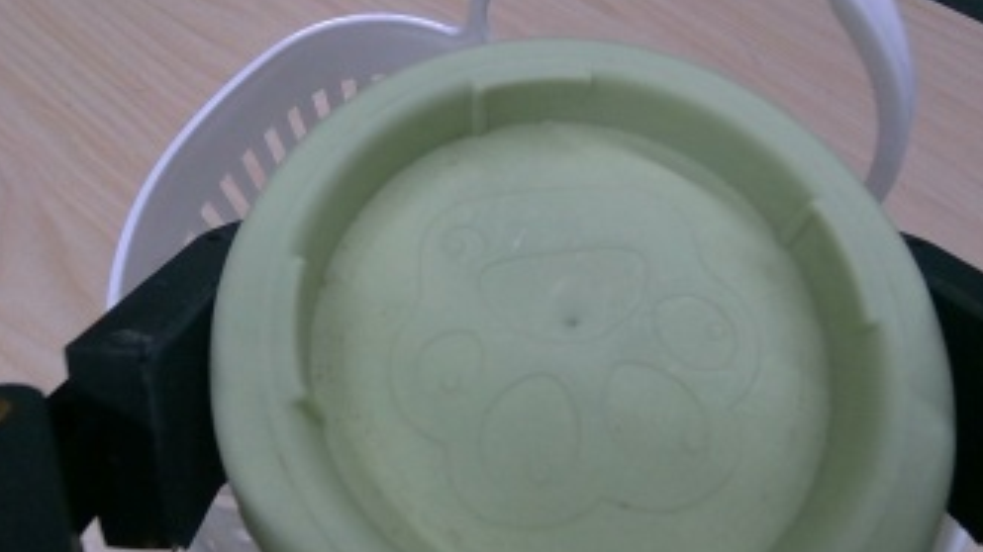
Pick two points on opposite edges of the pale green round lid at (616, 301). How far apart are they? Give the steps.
Physical size ~ 7.4 cm
Endpoints: (218, 301), (928, 301)
Apparent size = 928 - 218 = 710 px
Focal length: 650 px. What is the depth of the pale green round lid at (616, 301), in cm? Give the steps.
Depth = focal length * physical size / apparent size = 650 * 7.4 / 710 = 6.8 cm
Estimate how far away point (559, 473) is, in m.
0.065
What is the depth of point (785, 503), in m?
0.064
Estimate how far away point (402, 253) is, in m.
0.076
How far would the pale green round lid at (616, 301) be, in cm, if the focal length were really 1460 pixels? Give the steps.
Depth = focal length * physical size / apparent size = 1460 * 7.4 / 710 = 15.2 cm
